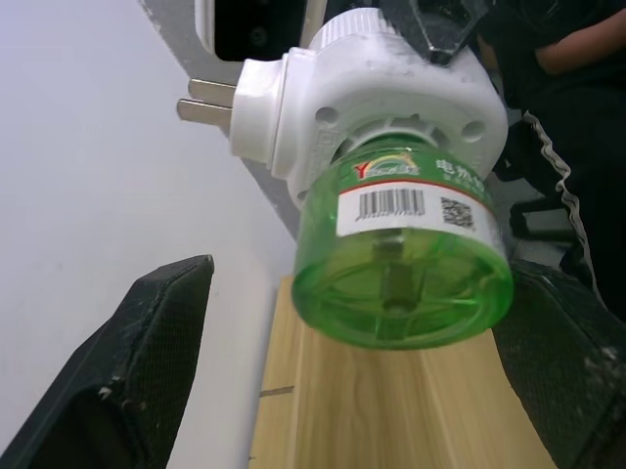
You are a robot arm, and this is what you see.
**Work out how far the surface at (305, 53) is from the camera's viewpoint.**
~9.8 cm

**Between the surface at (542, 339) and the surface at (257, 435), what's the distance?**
~37.9 cm

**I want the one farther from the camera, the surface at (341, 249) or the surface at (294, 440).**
The surface at (294, 440)

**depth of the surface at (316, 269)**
~7.4 cm

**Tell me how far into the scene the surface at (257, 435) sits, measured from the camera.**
~38.9 cm

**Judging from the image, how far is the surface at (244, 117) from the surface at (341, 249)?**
~4.8 cm

